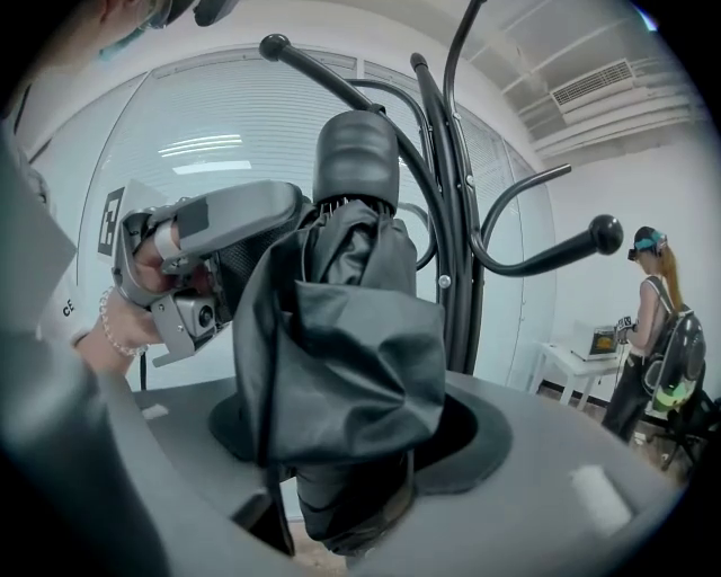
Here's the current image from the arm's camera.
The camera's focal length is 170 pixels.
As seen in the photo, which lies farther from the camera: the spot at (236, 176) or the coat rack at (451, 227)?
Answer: The spot at (236, 176).
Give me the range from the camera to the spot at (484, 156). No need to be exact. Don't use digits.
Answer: Twenty-six inches.
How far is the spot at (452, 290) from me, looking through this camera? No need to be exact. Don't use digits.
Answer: Six inches.
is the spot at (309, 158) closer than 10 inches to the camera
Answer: No.
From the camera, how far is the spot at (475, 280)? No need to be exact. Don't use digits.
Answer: Seven inches.
